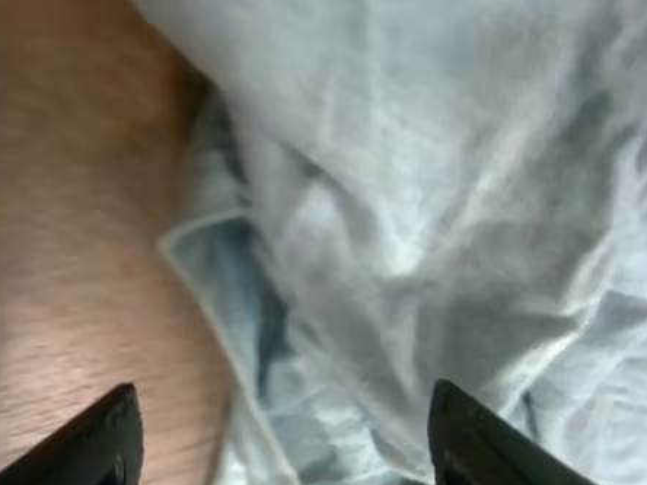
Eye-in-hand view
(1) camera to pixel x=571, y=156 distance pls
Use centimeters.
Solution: 12.1 centimeters
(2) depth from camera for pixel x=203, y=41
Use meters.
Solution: 0.090 meters
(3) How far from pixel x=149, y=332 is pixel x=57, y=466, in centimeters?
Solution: 6.4 centimeters
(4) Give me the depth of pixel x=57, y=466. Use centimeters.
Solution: 6.1 centimeters
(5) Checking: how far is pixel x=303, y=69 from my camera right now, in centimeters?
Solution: 9.6 centimeters
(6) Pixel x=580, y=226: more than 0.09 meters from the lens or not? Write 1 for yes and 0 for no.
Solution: 1
